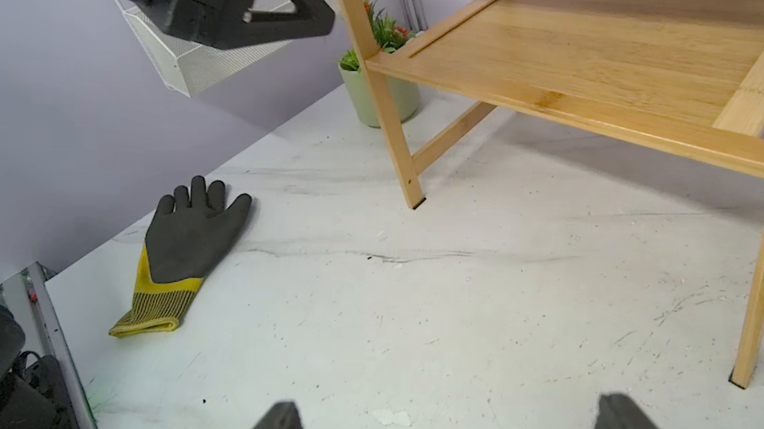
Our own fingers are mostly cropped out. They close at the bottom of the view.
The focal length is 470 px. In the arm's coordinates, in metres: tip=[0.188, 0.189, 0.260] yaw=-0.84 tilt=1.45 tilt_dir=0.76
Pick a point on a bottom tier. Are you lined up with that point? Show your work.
Bottom tier: at (603, 45)
Going straight down, the gripper lands: below the image
Offset right in the image ~ 0.107 m
Offset up in the image ~ 0.301 m
Image right, in the arm's axes = (cos(yaw), sin(yaw)) = (cos(-0.84), sin(-0.84)) = (0.667, -0.745)
Image up, in the arm's axes = (-sin(yaw), cos(yaw)) = (0.745, 0.667)
Move = offset right * image right + offset up * image up = 0.107 * (0.667, -0.745) + 0.301 * (0.745, 0.667) = (0.296, 0.121) m
Goal = tip + move = (0.188, 0.189) + (0.296, 0.121) = (0.484, 0.310) m
Length of the move = sqrt(0.296**2 + 0.121**2) = 0.320 m
Lined up (within 0.02 m)? 0.320 >= 0.02, so no
